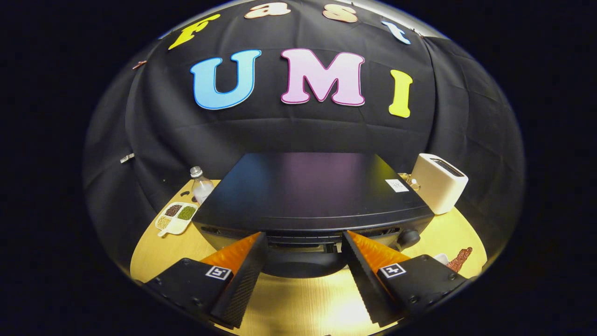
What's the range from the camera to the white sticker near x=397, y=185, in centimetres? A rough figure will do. Roughly 20 centimetres.
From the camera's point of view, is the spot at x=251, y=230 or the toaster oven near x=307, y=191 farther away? The toaster oven near x=307, y=191.
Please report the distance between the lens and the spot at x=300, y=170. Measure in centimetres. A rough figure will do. Roughly 24 centimetres.
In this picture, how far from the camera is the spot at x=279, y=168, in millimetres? Roughly 249 millimetres.
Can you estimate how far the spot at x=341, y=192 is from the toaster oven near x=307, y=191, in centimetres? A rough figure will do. Roughly 4 centimetres.
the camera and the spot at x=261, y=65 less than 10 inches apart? No.
